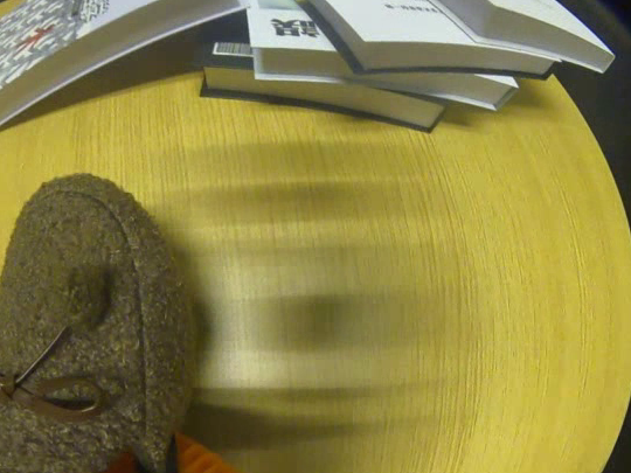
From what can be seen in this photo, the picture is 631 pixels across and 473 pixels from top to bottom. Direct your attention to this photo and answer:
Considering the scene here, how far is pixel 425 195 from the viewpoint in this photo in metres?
0.262

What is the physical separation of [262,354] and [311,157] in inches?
5.90

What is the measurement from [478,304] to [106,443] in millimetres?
236

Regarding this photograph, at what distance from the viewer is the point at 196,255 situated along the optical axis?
227 millimetres

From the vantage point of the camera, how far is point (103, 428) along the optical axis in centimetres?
9.4

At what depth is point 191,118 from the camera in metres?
0.259

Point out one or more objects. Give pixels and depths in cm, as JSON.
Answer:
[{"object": "fuzzy brown shoe", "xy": [89, 322], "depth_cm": 11.0}, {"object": "round wooden table", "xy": [404, 322], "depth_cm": 23.2}, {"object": "open book", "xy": [89, 19], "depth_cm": 18.8}]

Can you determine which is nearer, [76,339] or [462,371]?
[76,339]

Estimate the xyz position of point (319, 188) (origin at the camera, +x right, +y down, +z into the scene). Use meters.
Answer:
(0.004, -0.036, 0.252)

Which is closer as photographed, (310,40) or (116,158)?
(310,40)

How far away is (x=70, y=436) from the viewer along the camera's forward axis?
0.088 meters

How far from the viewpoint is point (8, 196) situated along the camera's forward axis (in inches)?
8.76

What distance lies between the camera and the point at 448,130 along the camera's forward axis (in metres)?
0.283

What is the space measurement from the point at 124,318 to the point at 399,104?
0.229m

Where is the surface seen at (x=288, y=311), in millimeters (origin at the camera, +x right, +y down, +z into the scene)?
(-15, 50, 223)

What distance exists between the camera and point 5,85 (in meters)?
0.191

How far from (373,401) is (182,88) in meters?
0.284

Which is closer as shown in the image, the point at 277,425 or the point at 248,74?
the point at 277,425
